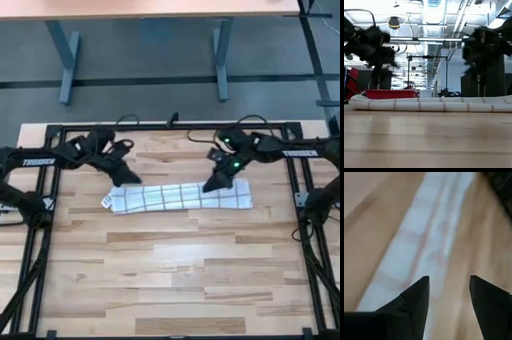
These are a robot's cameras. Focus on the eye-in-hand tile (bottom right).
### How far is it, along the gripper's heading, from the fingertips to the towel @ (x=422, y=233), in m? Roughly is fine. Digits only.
0.16

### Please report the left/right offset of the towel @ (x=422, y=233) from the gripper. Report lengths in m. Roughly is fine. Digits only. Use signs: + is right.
-0.04

